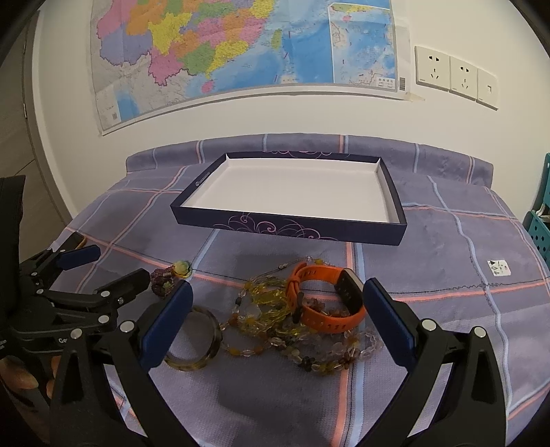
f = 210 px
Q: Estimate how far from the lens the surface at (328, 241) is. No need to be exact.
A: roughly 23 centimetres
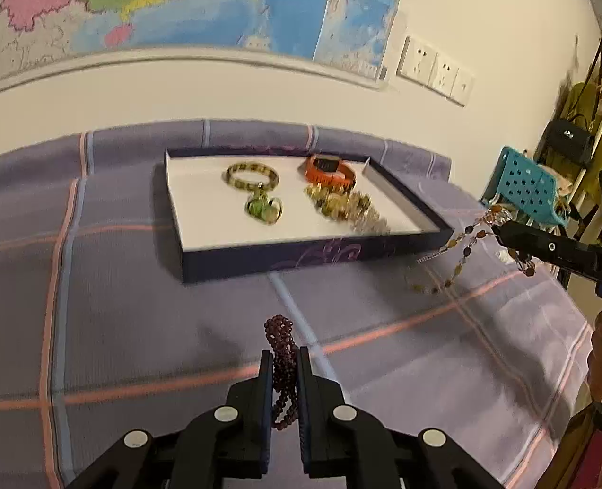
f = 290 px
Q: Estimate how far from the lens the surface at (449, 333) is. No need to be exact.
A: roughly 22 centimetres
